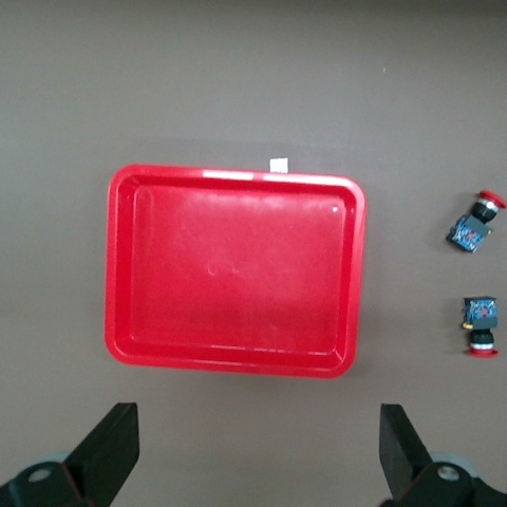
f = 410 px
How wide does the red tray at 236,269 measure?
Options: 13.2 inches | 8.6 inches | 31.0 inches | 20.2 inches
13.2 inches
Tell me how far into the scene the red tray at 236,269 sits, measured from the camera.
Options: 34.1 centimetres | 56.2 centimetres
56.2 centimetres
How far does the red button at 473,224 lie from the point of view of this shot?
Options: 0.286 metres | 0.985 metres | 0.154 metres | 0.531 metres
0.531 metres
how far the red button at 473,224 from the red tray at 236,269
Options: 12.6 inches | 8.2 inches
12.6 inches
